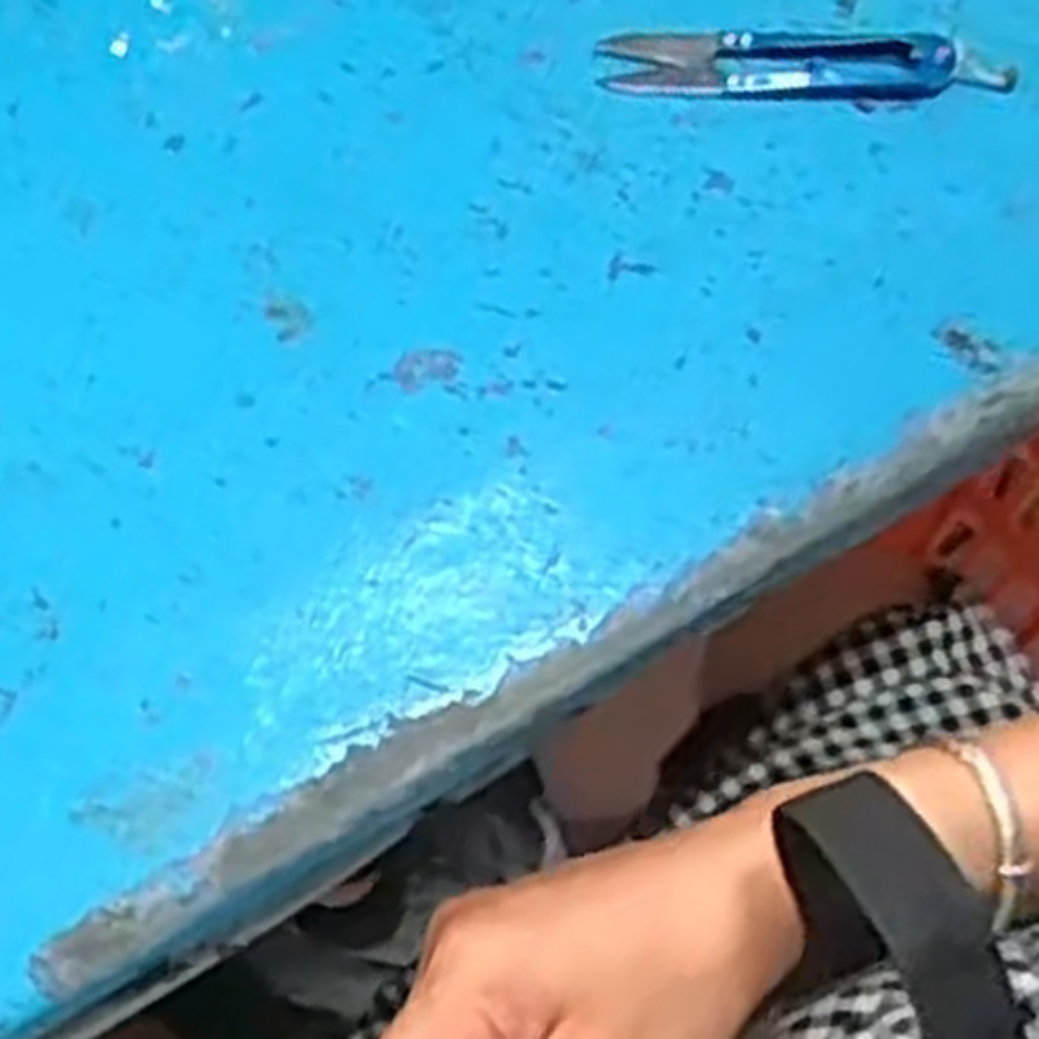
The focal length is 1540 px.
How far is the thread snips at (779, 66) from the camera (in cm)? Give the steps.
Edge pixels: (598, 68), (1014, 68)
Actual size: about 12.8 cm
Size in pixels = 1014 - 598 = 416 px
Depth = focal length * actual size / size in pixels = 1540 * 12.8 / 416 = 47.4 cm
